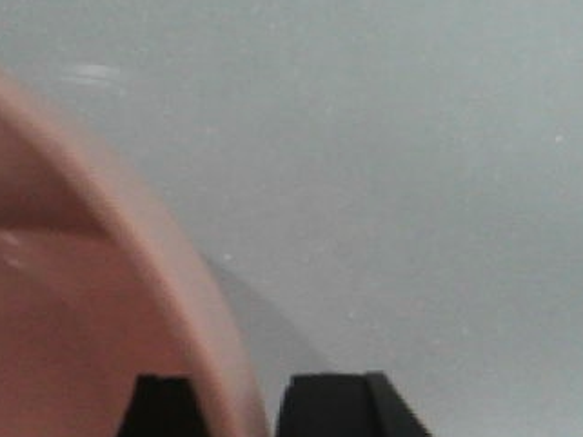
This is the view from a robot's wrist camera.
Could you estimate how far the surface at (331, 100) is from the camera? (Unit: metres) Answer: approx. 0.152 metres
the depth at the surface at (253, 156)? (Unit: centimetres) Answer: approx. 15.4 centimetres
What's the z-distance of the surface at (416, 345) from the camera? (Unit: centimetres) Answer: approx. 15.4 centimetres
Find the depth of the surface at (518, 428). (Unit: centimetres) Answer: approx. 15.3 centimetres
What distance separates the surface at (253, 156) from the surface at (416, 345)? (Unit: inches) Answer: approx. 1.7 inches
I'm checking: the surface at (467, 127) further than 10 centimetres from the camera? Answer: yes
